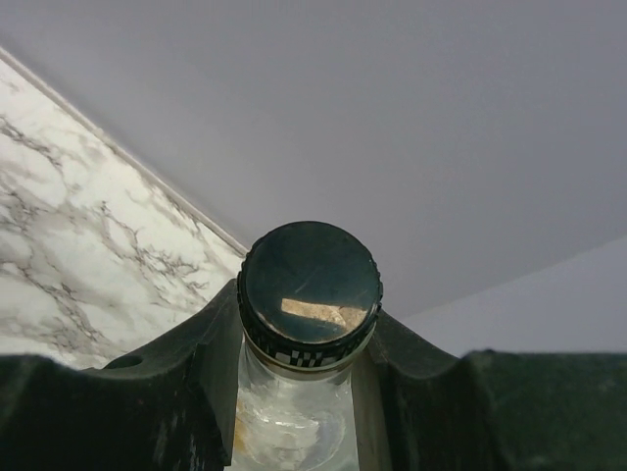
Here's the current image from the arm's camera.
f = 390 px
Would you mind estimating how wide the black cap is?
[A] 0.04 m
[B] 0.02 m
[C] 0.06 m
A

How far from the camera would you say the black cap is?
[A] 0.02 m
[B] 0.04 m
[C] 0.10 m
[D] 0.06 m
C

